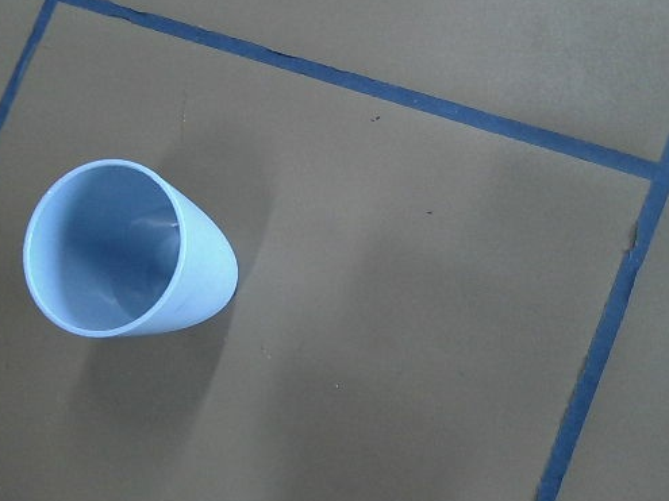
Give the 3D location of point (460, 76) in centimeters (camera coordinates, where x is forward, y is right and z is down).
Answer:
(36.2, 7.2, -10.0)

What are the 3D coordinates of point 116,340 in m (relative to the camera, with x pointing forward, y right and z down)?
(0.375, -0.132, 0.055)

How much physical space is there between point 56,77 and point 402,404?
30.5cm

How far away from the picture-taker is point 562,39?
355 mm

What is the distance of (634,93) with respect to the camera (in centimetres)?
34.3

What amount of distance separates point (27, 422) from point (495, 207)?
1.006 feet

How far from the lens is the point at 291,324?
1.172ft

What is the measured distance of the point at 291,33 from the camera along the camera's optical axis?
0.386 meters

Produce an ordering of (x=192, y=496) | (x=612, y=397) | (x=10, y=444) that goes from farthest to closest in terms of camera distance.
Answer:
(x=10, y=444) > (x=192, y=496) > (x=612, y=397)

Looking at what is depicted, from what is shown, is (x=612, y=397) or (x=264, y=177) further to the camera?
(x=264, y=177)

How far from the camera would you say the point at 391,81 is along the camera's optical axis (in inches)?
14.54

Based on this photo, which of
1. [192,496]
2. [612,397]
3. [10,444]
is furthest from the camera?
[10,444]

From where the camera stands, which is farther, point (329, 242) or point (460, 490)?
point (329, 242)

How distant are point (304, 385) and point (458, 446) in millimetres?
90

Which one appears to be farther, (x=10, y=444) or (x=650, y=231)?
(x=10, y=444)

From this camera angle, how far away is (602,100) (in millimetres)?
345

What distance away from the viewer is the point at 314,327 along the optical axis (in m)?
0.354

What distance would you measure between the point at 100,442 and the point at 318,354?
0.466ft

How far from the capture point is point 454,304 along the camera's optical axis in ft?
1.122

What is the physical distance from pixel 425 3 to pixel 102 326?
0.257m

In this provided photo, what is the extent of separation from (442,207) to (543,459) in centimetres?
14.4

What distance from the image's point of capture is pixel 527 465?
32.2cm

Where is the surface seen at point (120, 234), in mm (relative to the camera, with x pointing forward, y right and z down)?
(339, -116, -9)
